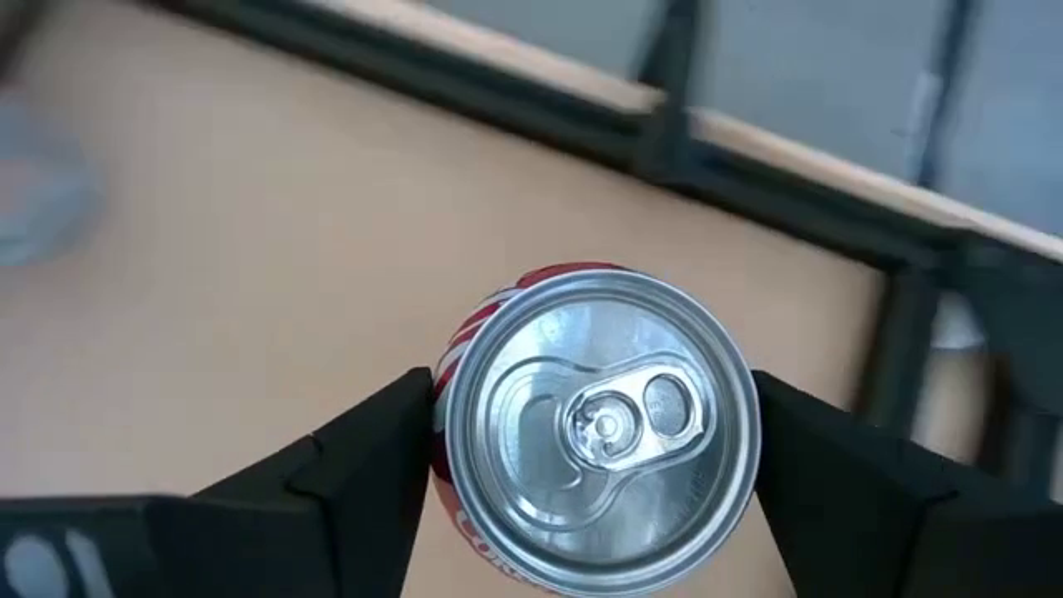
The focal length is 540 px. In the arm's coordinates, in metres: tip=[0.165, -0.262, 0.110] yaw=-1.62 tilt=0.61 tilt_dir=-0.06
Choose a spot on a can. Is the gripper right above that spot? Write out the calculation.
Can: pixel (595, 424)
Going straight down, the gripper lands at: (590, 392)
Error right in the picture ≈ -0.002 m
Error up in the picture ≈ -0.006 m
Picture right, in the arm's axes = (cos(yaw), sin(yaw)) = (cos(-1.62), sin(-1.62)) = (-0.049, -0.999)
Picture up, in the arm's axes = (-sin(yaw), cos(yaw)) = (0.999, -0.049)
Move = error right * picture right + error up * picture up = -0.002 * (-0.049, -0.999) + (-0.006) * (0.999, -0.049) = (-0.006, 0.002) m
Target = tip + move = (0.165, -0.262) + (-0.006, 0.002) = (0.159, -0.260) m
Length of the move = sqrt((-0.006)^2 + 0.002^2) = 0.006 m
Lined up (within 0.02 m)? 0.006 < 0.02, so yes
